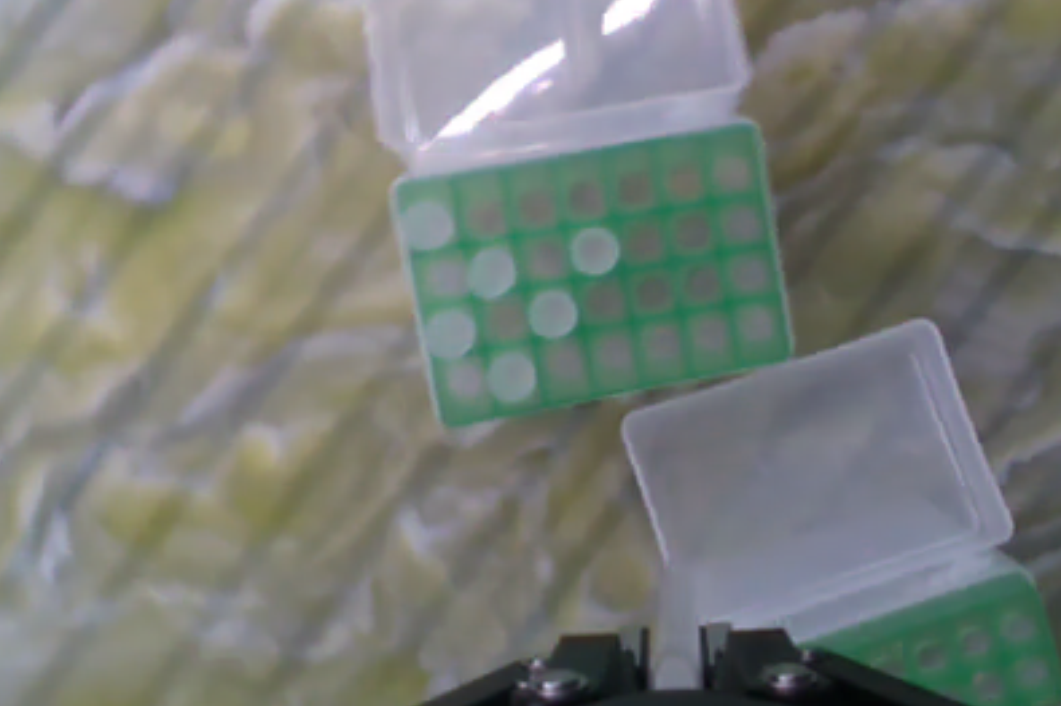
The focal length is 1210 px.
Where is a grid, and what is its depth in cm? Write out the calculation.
Location: (594, 269)
Edges: (416, 304), (777, 244)
Apparent size = sqrt((777 - 416)**2 + (304 - 244)**2) = 366 px
True size ~ 12.1 cm
Distance from the camera = focal length * true size / apparent size = 1210 * 12.1 / 366 = 40.0 cm
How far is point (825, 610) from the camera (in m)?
0.44
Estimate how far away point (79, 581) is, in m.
0.53
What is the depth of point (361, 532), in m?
0.54
